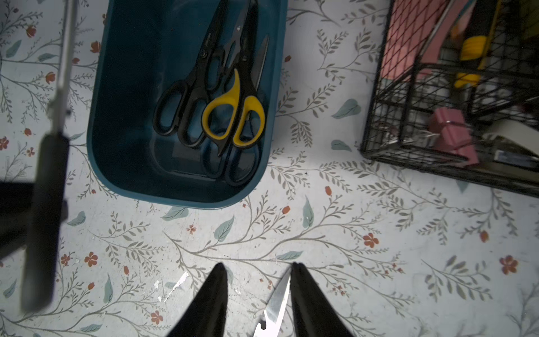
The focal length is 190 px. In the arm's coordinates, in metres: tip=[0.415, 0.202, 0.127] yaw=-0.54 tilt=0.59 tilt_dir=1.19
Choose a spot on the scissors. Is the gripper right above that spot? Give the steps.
Scissors: at (191, 88)
Where the gripper would land: (273, 226)
Error right in the picture ~ -0.099 m
Error up in the picture ~ 0.151 m
Picture right, in the arm's axes = (cos(yaw), sin(yaw)) = (cos(-0.54), sin(-0.54)) = (0.858, -0.514)
Picture up, in the arm's axes = (-sin(yaw), cos(yaw)) = (0.514, 0.858)
Move = error right * picture right + error up * picture up = -0.099 * (0.858, -0.514) + 0.151 * (0.514, 0.858) = (-0.007, 0.180) m
New position = tip + move = (0.415, 0.202) + (-0.007, 0.180) = (0.408, 0.382) m
Length of the move = sqrt((-0.007)**2 + 0.180**2) = 0.180 m
Lined up (within 0.02 m)? 0.180 >= 0.02, so no
